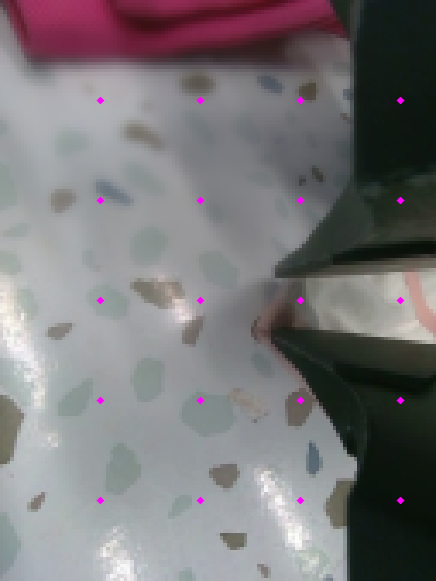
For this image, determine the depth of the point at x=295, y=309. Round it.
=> approximately 16 cm
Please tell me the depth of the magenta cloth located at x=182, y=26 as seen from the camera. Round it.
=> approximately 17 cm
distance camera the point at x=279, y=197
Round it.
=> approximately 18 cm
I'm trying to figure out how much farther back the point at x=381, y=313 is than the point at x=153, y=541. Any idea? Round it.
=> approximately 5 cm
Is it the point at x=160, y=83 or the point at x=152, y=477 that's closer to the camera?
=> the point at x=152, y=477
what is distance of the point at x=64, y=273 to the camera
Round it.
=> approximately 13 cm
